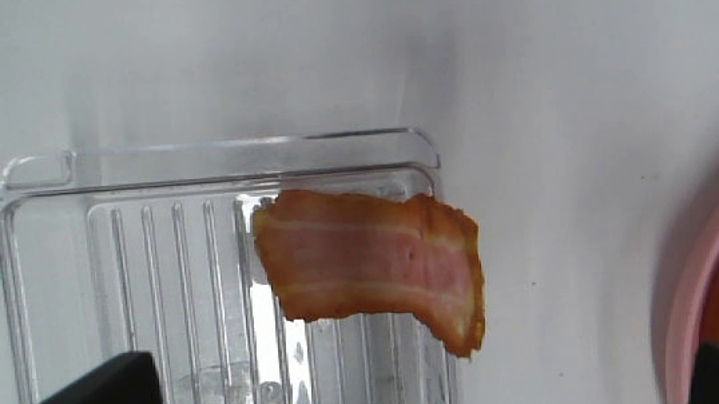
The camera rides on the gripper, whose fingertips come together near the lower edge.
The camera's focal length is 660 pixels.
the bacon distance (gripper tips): 13.4 cm
